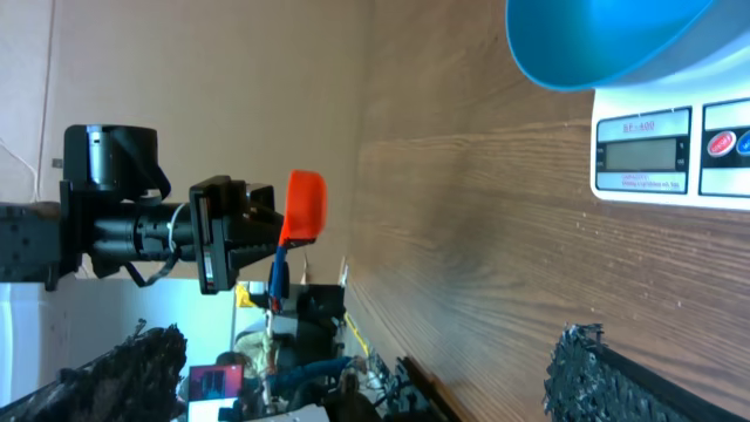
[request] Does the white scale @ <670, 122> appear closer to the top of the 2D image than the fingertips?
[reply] yep
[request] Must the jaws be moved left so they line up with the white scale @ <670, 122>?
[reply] nope
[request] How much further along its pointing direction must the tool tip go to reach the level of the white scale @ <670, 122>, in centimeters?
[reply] 18.2 centimeters
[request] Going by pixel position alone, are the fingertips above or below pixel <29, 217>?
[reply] below
